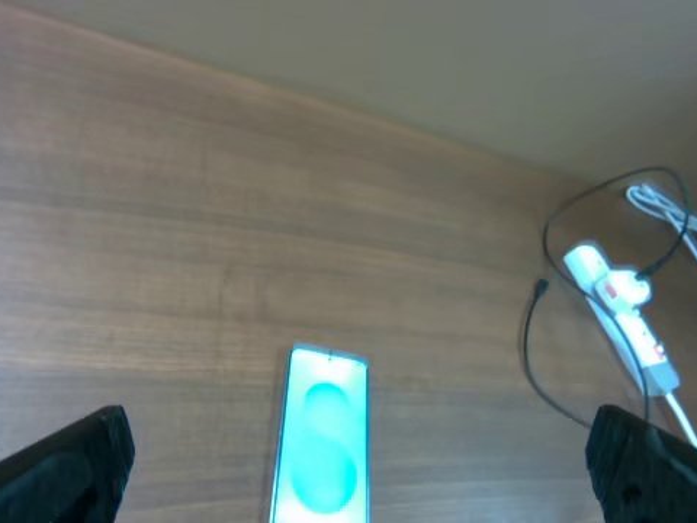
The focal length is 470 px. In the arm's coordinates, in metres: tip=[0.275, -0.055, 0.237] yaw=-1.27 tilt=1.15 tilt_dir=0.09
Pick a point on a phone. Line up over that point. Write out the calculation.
Phone: pixel (323, 456)
Going straight down, the gripper lands: below the picture
Offset right in the picture ≈ 0.086 m
Offset up in the picture ≈ 0.063 m
Picture right, in the arm's axes = (cos(yaw), sin(yaw)) = (cos(-1.27), sin(-1.27)) = (0.296, -0.955)
Picture up, in the arm's axes = (-sin(yaw), cos(yaw)) = (0.955, 0.296)
Move = offset right × picture right + offset up × picture up = 0.086 × (0.296, -0.955) + 0.063 × (0.955, 0.296) = (0.086, -0.063) m
New position = tip + move = (0.275, -0.055) + (0.086, -0.063) = (0.361, -0.118) m
Length of the move = √(0.086² + (-0.063)²) = 0.107 m
Lined up to begin with (within 0.02 m)? 0.107 ≥ 0.02, so no
